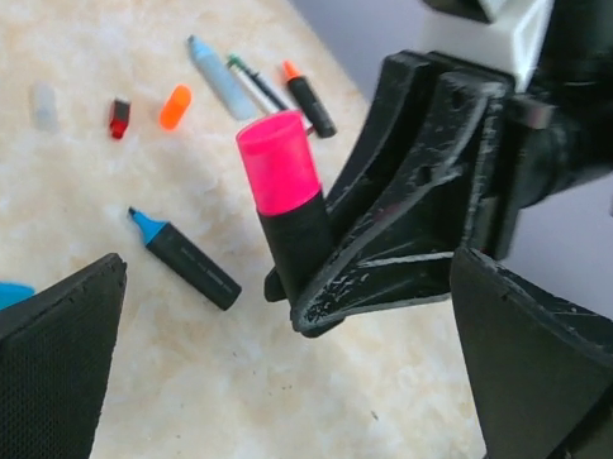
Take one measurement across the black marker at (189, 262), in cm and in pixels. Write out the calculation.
True span ≈ 10.0 cm
Endpoints: (128, 210), (234, 301)
Span in the image = √((234 − 128)² + (301 − 210)²) = 140 px
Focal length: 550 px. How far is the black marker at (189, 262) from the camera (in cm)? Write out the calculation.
Depth = focal length × true span / span in the image = 550 × 10.0 / 140 = 39.3 cm
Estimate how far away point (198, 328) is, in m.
0.376
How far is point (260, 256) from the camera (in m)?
0.444
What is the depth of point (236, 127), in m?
0.519
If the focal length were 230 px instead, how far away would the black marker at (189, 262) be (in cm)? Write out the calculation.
Depth = focal length × true span / span in the image = 230 × 10.0 / 140 = 16.4 cm
